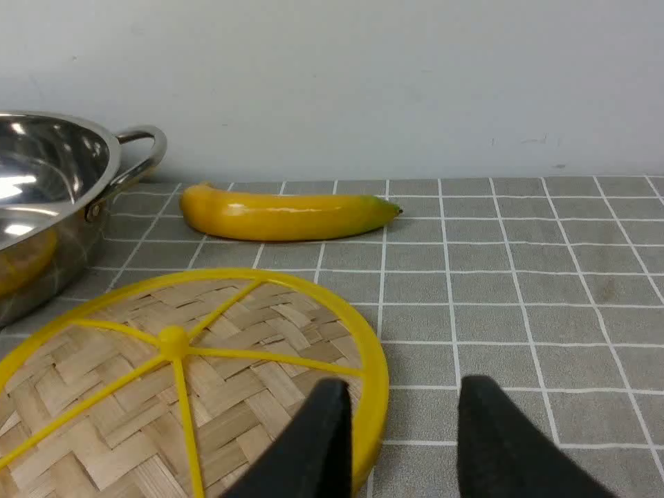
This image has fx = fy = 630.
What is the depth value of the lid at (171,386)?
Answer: The camera is 31.8 centimeters from the lid at (171,386).
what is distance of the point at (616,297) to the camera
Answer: 39.8 centimeters.
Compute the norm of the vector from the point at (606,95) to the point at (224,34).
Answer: I'd say 32.1 centimeters.
